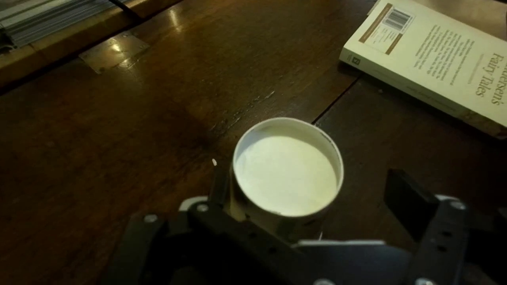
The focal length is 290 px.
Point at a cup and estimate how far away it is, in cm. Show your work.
Location: (286, 175)
Opposite edges: (233, 155), (335, 198)
Size in pixels = sqrt((335 - 233)^2 + (198 - 155)^2) = 111 px
Real size ≈ 5.6 cm
Distance = focal length * real size / size in pixels = 290 * 5.6 / 111 = 14.6 cm
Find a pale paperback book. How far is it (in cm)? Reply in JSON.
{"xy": [416, 48], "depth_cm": 34.5}
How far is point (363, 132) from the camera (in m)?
0.306
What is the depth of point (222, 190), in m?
0.132
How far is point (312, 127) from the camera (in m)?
0.163
